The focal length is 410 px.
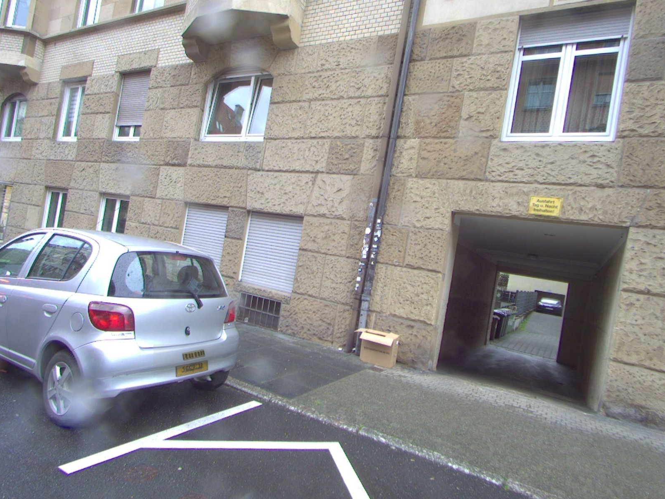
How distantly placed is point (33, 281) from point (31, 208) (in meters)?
11.5

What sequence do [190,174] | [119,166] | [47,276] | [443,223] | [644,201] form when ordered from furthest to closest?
[119,166] > [190,174] > [443,223] > [644,201] > [47,276]

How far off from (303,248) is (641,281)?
4.95 metres

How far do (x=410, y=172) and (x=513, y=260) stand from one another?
7.64 metres

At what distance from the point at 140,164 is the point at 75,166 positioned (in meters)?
2.97

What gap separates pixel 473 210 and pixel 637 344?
2556 millimetres

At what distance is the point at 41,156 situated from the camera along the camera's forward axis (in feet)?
41.6

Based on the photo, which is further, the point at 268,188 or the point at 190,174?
the point at 190,174

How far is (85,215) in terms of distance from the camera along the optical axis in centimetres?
1113

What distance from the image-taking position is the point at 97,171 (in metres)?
11.0

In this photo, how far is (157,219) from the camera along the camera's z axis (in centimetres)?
958

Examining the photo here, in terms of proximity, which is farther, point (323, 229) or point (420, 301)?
point (323, 229)

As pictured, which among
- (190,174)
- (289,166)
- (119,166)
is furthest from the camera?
(119,166)

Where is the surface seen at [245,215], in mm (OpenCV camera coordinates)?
(-1757, -663, 8272)

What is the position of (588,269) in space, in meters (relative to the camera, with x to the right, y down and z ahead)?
(6.96, 0.52, 11.27)

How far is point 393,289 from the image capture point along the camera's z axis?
21.5 ft

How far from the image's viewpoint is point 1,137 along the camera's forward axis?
14584mm

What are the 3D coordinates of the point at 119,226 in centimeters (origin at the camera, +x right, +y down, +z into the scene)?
(-562, -57, 1071)

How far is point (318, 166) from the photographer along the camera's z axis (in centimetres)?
749

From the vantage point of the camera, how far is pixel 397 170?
22.1 feet

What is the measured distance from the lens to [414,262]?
640 cm

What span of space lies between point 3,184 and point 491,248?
51.7 feet
